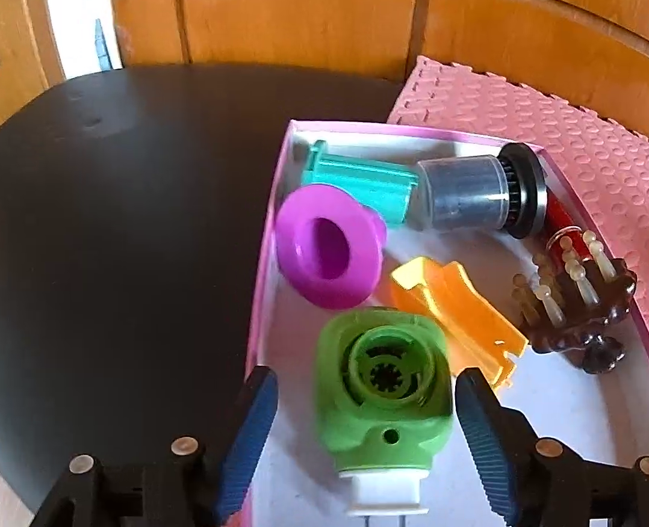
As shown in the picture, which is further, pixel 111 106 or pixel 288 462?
pixel 111 106

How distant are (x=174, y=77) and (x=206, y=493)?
581 mm

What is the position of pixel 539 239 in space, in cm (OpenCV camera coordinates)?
(13.6, -1.6, 20.7)

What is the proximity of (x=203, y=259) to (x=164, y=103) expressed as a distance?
1.007 feet

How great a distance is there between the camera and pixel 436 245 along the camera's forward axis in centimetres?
20.3

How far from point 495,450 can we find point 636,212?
0.309 metres

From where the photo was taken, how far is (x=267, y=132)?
342mm

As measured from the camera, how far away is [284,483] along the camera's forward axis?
0.407ft

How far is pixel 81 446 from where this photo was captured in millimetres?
155

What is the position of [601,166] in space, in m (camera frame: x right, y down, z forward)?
(0.272, -0.100, 0.283)

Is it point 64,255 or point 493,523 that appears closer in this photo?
point 493,523

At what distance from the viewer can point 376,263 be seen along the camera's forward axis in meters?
0.149

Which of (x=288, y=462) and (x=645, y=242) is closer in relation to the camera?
(x=288, y=462)

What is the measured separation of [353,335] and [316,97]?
13.59 inches

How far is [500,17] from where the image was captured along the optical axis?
1.133ft

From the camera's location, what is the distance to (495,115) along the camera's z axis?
32.4 centimetres

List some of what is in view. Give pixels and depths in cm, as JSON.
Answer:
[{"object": "pink tray", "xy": [263, 277], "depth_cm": 15.3}, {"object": "wood-panelled wall", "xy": [308, 12], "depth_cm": 43.2}]

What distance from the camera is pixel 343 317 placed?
5.24 inches
